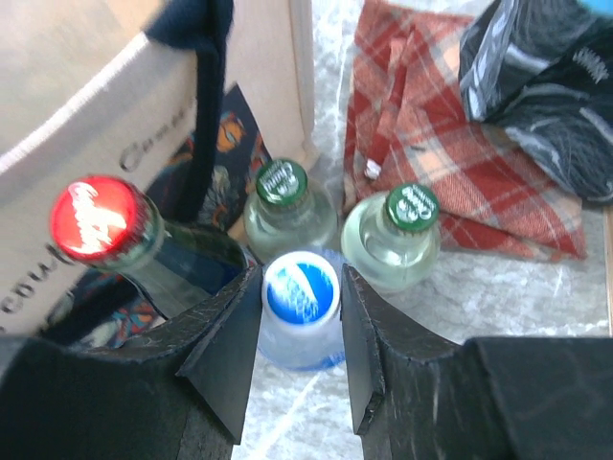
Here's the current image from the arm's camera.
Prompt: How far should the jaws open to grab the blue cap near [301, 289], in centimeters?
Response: 2.8

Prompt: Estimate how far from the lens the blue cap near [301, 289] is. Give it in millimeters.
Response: 134

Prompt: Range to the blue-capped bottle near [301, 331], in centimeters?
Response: 13.4

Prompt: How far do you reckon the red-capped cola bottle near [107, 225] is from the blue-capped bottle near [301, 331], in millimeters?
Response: 71

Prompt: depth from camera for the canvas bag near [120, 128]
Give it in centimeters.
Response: 14.2

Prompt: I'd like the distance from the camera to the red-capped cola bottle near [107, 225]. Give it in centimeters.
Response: 10.7

